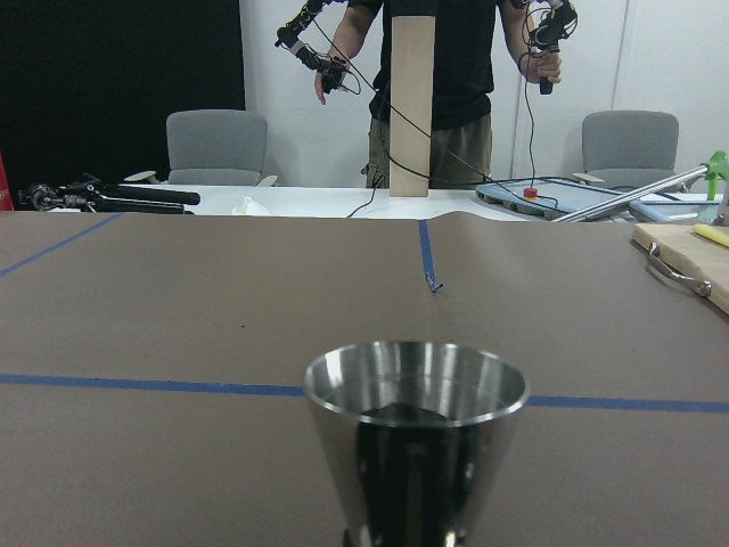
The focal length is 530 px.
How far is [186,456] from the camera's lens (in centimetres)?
26.5

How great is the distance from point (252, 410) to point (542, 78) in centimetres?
126.7

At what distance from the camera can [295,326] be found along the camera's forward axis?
39.9 cm

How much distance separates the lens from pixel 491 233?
0.63m

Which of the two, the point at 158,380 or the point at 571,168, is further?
the point at 571,168

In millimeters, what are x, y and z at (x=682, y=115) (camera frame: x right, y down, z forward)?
(1453, -736, 2413)

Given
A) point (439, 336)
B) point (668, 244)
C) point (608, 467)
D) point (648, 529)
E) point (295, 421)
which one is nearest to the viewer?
point (648, 529)

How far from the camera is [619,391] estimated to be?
31.9cm

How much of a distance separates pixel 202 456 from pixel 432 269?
30.4 centimetres

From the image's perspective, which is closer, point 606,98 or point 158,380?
point 158,380

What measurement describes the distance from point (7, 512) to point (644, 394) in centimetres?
33.6

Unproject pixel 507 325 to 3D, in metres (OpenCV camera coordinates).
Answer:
(0.108, 0.037, 0.402)

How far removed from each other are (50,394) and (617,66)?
2.62 meters

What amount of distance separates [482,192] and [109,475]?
108.0 centimetres

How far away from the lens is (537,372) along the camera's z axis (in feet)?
1.11

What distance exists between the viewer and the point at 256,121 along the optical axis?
2215 millimetres

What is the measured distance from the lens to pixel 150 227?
65.0 cm

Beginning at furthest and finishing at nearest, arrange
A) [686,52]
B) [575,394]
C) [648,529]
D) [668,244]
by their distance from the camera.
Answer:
[686,52] > [668,244] > [575,394] > [648,529]

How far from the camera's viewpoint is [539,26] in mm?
1189

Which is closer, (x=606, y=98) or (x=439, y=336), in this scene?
(x=439, y=336)

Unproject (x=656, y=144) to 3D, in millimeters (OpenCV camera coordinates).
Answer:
(1271, -577, 2305)

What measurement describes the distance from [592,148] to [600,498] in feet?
7.67

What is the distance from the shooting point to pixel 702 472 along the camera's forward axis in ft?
0.83
